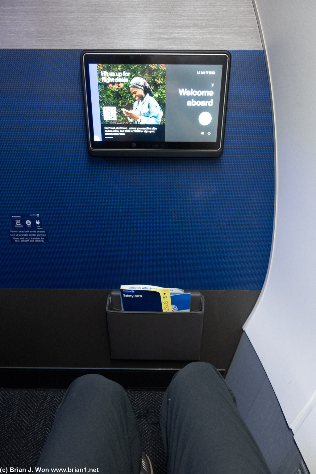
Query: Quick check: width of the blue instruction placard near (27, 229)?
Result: 8.0 centimetres.
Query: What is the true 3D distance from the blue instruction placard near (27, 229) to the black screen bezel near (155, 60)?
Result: 49.1 centimetres.
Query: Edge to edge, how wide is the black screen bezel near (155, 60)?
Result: 29.5 centimetres.
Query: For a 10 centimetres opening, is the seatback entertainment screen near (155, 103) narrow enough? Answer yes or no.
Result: No.
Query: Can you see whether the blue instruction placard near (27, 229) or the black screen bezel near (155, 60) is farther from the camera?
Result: The blue instruction placard.
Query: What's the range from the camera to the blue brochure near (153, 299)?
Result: 83.4 centimetres.
